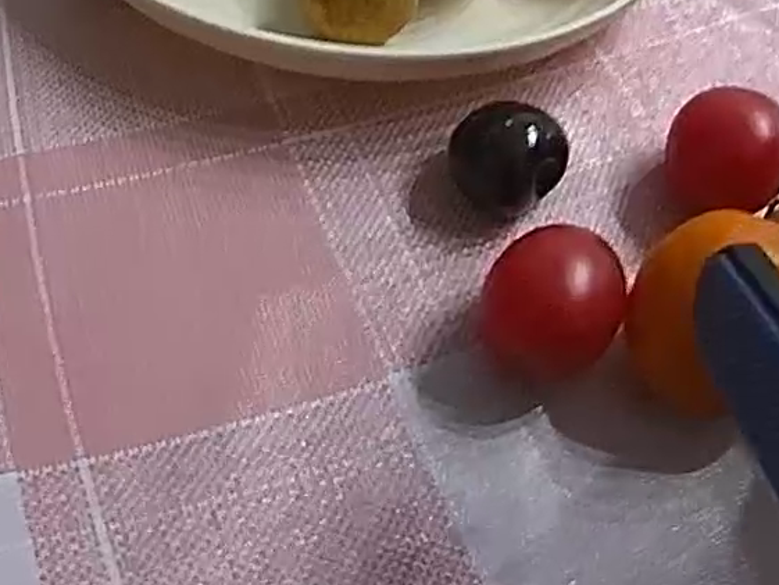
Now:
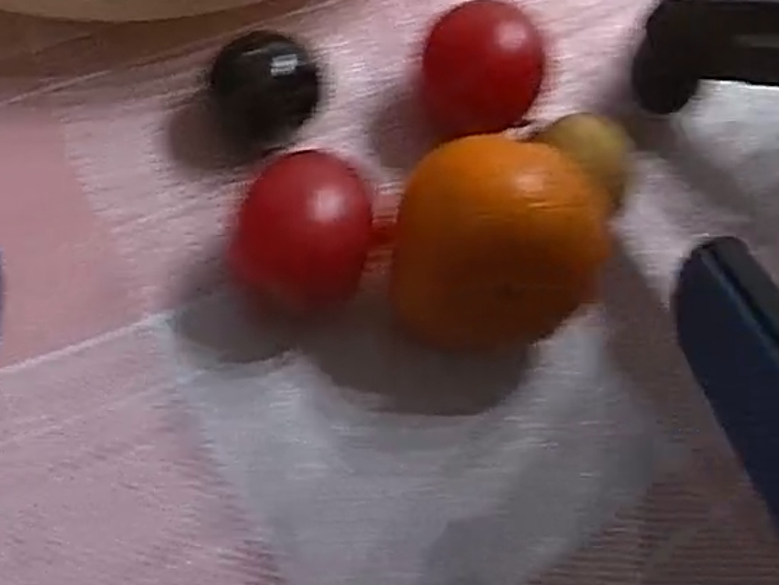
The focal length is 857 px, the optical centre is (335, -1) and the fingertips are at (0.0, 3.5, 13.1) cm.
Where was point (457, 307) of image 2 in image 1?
[690, 374]
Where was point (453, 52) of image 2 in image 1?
[703, 135]
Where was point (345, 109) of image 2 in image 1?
[582, 178]
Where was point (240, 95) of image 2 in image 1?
[490, 162]
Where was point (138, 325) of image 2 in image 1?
[379, 384]
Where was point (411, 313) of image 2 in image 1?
[650, 380]
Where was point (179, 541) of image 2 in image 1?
out of view
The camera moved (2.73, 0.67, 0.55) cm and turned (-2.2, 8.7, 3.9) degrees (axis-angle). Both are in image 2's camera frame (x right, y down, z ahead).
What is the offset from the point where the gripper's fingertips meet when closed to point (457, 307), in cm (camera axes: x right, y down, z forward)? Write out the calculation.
Match in image 1: (690, 374)
Lens distortion: too large to triangulate
Depth by eye: about 13.8 cm
Right of the camera: about 2.1 cm
Down from the camera: about 5.2 cm
From the fingertips = (right, down, depth) - fingertips = (2.1, 5.2, 13.8) - (0.0, 3.5, 13.1) = (2.1, 1.7, 0.7) cm
Between the fingers? no
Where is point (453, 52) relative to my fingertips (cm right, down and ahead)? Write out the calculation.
Match in image 1: (703, 135)
Lens distortion: too large to triangulate
Depth by eye: about 18.0 cm
Right of the camera = (x - centre x) * depth / focal length = (453 - 335) * 18.0 / 857 = 2.5 cm
Down from the camera = (y - centre y) * depth / focal length = (52 - (-1)) * 18.0 / 857 = 1.1 cm
From the fingertips = (right, down, depth) - fingertips = (2.5, 1.1, 18.0) - (0.0, 3.5, 13.1) = (2.5, -2.4, 4.9) cm
Between the fingers? no
